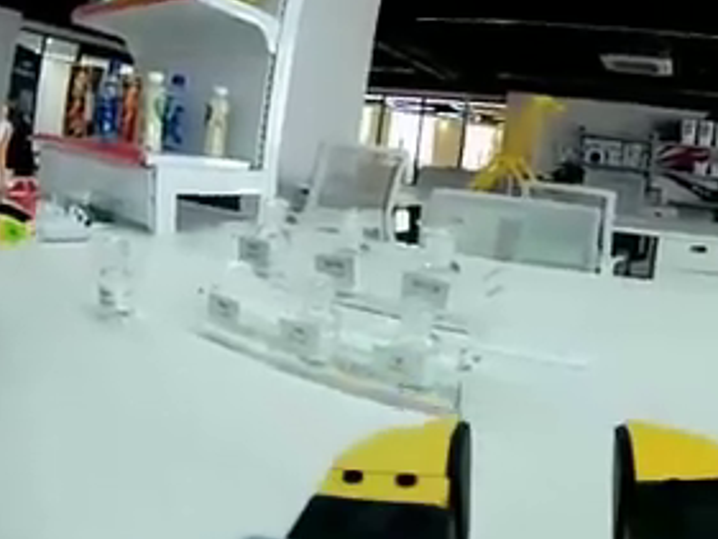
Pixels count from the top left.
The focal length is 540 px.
the lone bottle at (113, 274) distance from viewpoint: 24 inches
deeper object, point (313, 37) vs point (379, 310): point (313, 37)
point (517, 432) distance from viewpoint: 17 inches
depth of point (545, 333): 28 inches
point (144, 241)/point (325, 379) farther from lens: point (144, 241)
point (473, 223) distance from lens: 53 inches
straight-line distance point (144, 241) to the lone bottle at (113, 274): 19 inches
